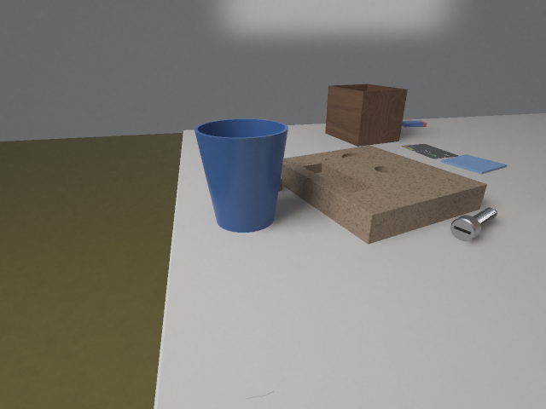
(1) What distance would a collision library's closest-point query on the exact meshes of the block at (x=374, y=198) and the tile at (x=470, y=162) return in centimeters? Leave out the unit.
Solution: 11
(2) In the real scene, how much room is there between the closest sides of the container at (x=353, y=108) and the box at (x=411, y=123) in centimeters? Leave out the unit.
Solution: 11
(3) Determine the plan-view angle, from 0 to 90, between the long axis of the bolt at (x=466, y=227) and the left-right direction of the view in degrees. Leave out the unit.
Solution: 37
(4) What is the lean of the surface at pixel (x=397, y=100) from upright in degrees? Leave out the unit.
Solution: 0
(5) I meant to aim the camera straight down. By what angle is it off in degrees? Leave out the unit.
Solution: 65
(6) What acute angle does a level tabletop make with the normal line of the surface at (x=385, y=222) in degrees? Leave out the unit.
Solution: 0
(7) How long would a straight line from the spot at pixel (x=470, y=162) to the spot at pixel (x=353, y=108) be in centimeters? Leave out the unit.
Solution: 22
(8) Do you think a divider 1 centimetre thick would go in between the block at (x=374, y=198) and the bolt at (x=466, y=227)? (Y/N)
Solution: Y
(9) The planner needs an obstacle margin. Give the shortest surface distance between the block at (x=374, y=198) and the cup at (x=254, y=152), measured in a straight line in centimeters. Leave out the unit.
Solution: 5
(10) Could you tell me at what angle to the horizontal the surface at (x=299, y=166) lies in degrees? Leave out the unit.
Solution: 0
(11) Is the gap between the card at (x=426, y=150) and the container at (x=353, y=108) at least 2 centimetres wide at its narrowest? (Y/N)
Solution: Y
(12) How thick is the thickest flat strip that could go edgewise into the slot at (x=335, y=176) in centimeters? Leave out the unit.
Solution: 3
